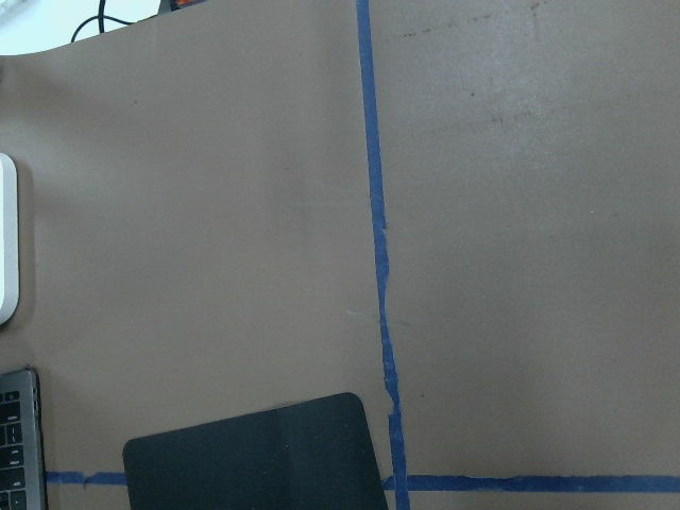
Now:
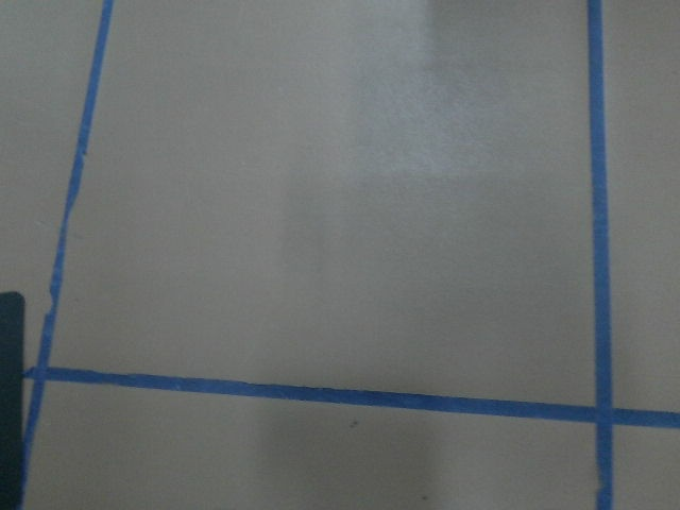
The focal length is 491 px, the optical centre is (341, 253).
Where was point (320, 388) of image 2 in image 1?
out of view
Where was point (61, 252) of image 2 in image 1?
[387, 343]
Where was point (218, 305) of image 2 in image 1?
[607, 385]
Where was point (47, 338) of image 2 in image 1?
[398, 442]
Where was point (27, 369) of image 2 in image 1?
[385, 479]
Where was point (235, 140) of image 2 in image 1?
[574, 184]
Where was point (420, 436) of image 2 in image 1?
out of view
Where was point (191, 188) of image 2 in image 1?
[532, 249]
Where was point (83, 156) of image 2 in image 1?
[384, 231]
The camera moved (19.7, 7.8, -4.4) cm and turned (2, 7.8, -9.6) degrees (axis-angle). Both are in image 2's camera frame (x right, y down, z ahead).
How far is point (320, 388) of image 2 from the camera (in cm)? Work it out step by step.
In image 1: out of view, so can't triangulate
Depth: about 34.2 cm
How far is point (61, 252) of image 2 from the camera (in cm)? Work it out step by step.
In image 1: (387, 343)
Lens distortion: small
With the camera's turn undone = (387, 343) rotated by (-2, -7.8, 9.6) degrees = (303, 362)
Parallax in x = 303 - 61 = 242 px
Pixels from centre = 303 - 341 = -38 px
Depth = (focal length * move right - pixels from centre * move ahead) / parallax = (491 * 19.7 - (-38) * (-4.4)) / 242 = (9672.7 - 167.2) / 242 = 9505.5 / 242 = 39.3 cm
